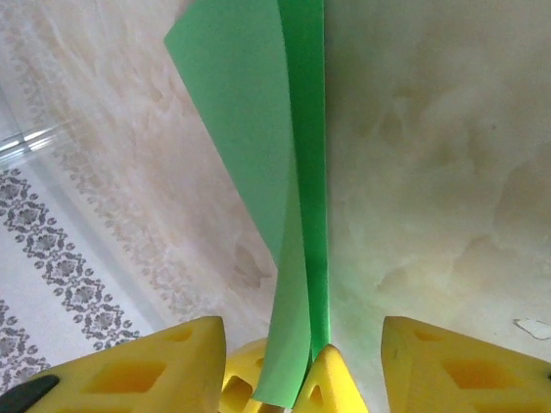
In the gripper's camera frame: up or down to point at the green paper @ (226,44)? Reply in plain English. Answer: Needs to go up.
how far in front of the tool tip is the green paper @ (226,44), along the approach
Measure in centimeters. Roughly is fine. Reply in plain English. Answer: 7 cm ahead.
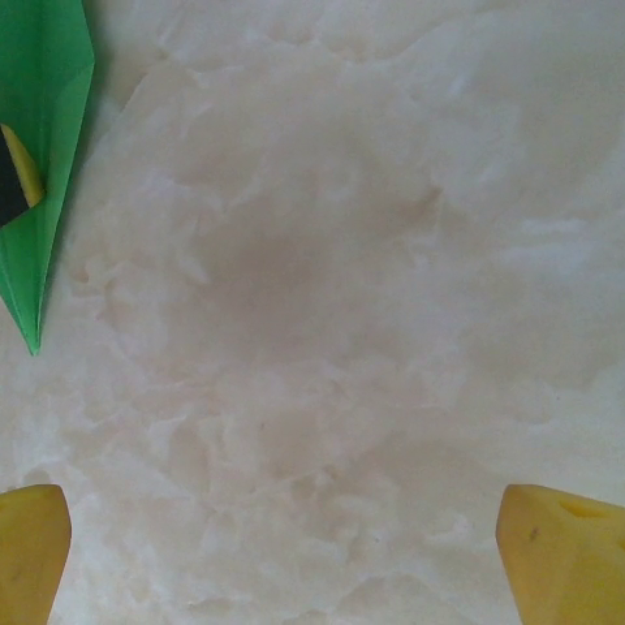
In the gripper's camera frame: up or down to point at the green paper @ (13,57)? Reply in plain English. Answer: Needs to go up.
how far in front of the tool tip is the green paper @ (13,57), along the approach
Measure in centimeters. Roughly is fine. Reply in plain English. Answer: 20 cm ahead.
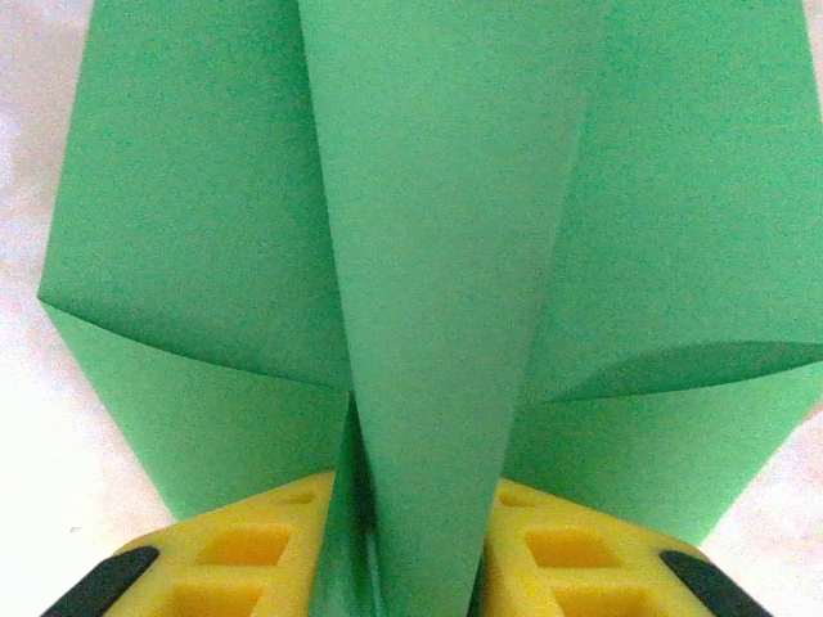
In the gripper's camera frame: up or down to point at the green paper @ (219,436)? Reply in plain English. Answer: Needs to go up.
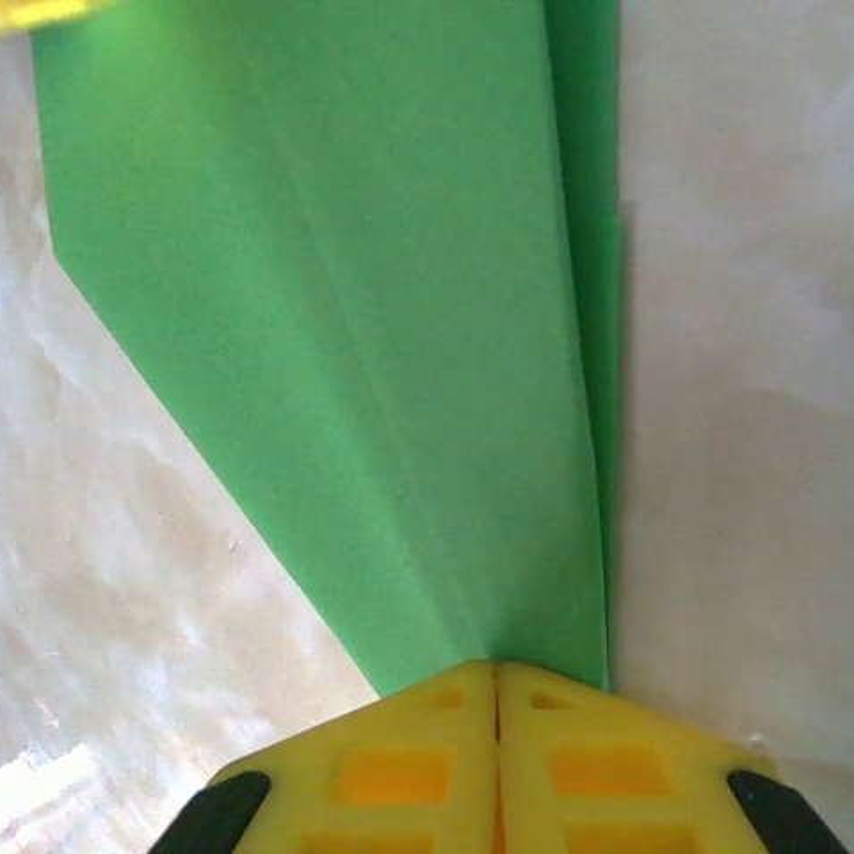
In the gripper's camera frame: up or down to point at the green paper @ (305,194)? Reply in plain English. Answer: Needs to go up.
